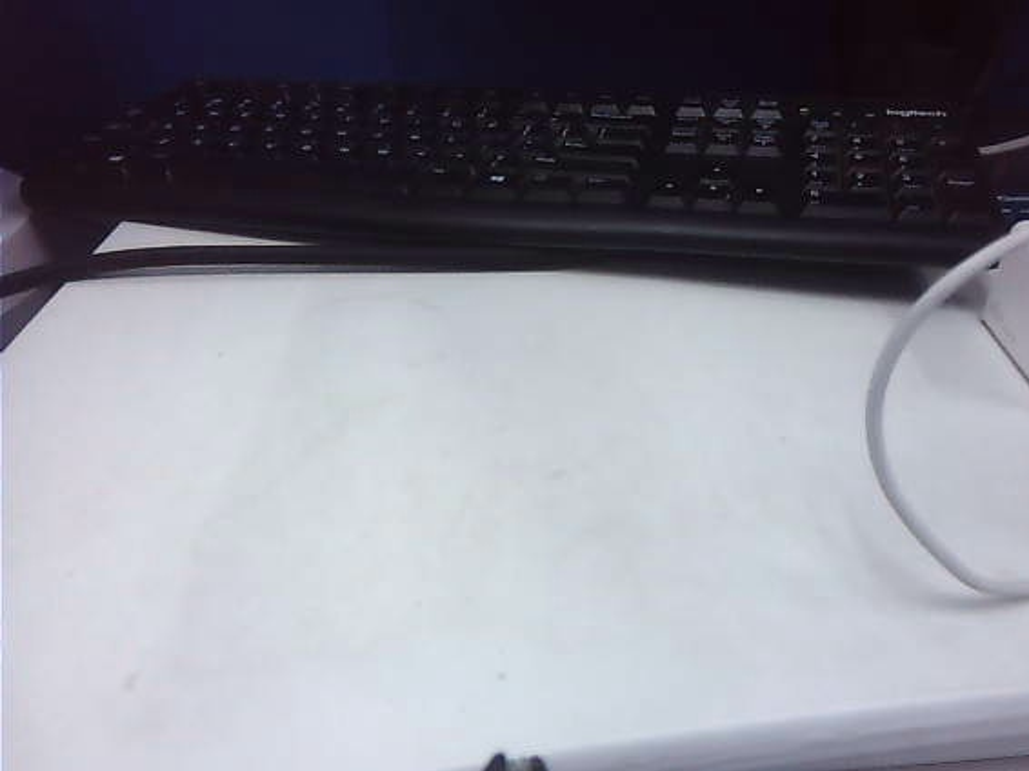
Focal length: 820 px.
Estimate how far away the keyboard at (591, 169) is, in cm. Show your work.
Actual size ≈ 44.1 cm
Opposite edges: (62, 151), (986, 184)
Apparent size = √((986 − 62)² + (184 − 151)²) = 925 px
Depth = focal length × actual size ÷ apparent size = 820 × 44.1 ÷ 925 = 39.1 cm
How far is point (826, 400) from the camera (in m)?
0.29
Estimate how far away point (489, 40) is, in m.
0.52
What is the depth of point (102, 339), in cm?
30.7
